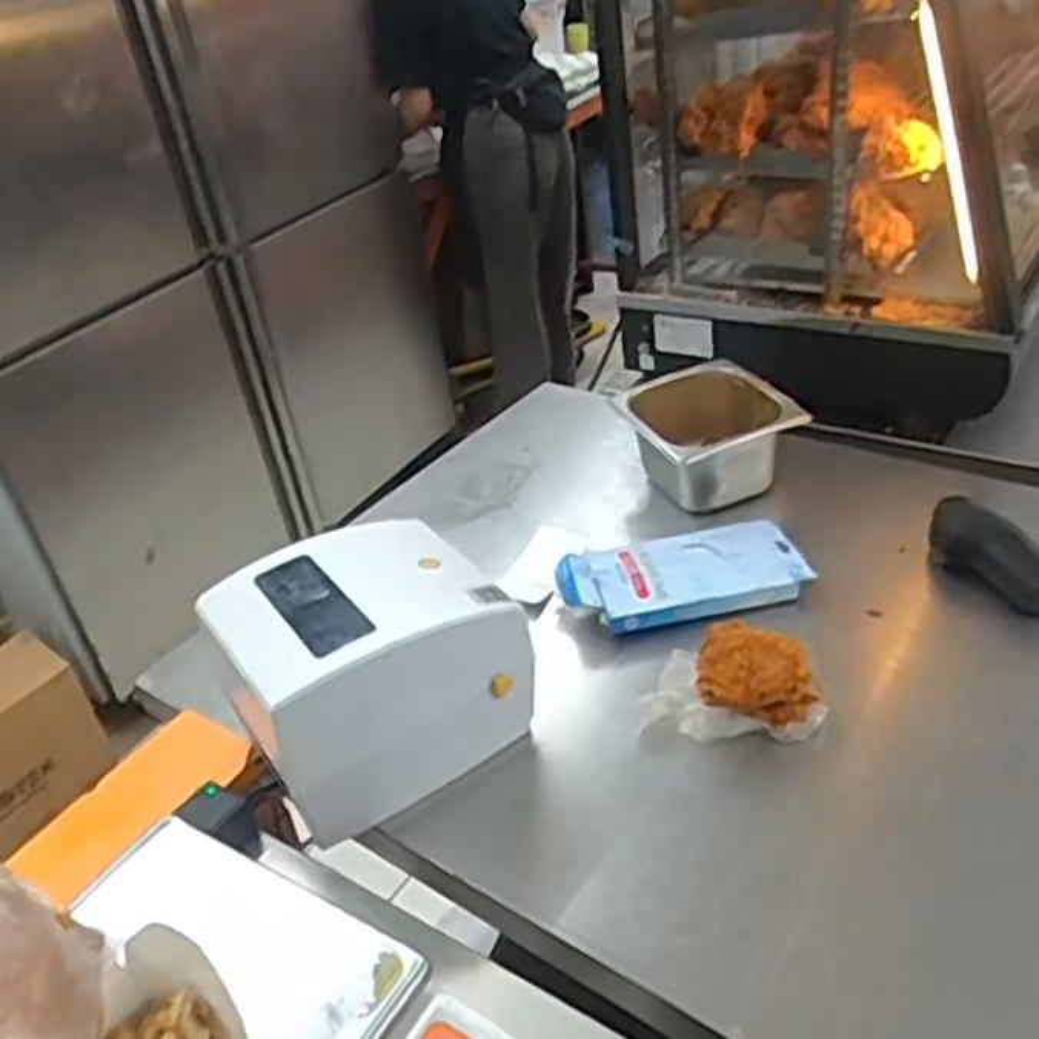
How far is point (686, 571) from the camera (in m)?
0.963
